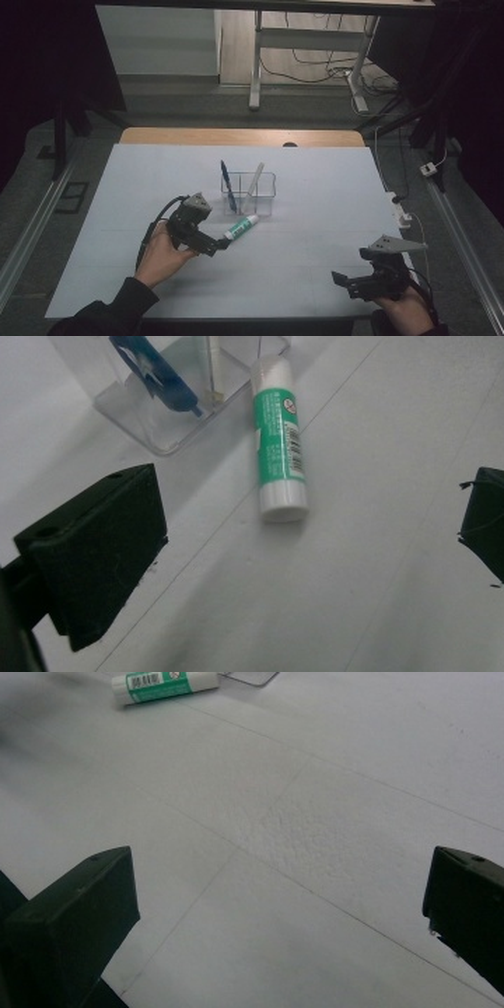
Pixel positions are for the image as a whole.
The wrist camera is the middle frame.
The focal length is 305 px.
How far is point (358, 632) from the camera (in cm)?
15.1
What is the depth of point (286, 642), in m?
0.14
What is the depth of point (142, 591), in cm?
14.3
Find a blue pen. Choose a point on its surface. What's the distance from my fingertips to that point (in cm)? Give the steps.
Where the fingertips would meet: at (306, 490), depth ≈ 10.8 cm
Blue pen: at (154, 373), depth ≈ 14.4 cm
Forward = object depth − fingertip depth = 14.4 − 10.8 = 3.6 cm
Right of the fingertips ≈ -7.1 cm
Down from the fingertips ≈ -5.8 cm
Total distance = √(forward² + right² + down²) = √(3.6² + (-7.1)² + (-5.8)²) = 9.8 cm
